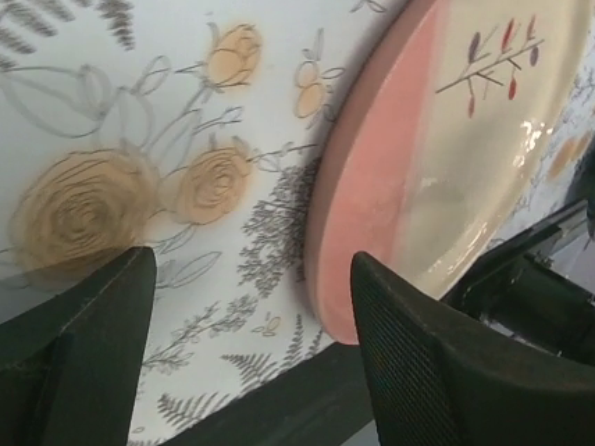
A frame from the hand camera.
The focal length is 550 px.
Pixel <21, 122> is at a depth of 4.3 inches.
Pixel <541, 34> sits 10.7 inches from the camera.
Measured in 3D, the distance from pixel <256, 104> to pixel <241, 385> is 5.3 inches.
